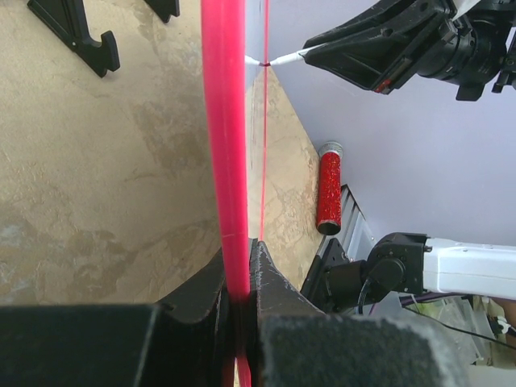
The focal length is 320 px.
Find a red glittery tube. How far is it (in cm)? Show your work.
Pixel: (330, 153)
Opposite edges: (318, 188), (339, 188)
Size in the image = 339 - 318 = 21 px
True size ≈ 3.8 cm
Distance = focal length × true size / size in the image = 320 × 3.8 / 21 = 57.9 cm
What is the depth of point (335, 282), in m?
0.446
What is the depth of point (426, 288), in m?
0.372
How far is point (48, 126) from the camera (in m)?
0.231
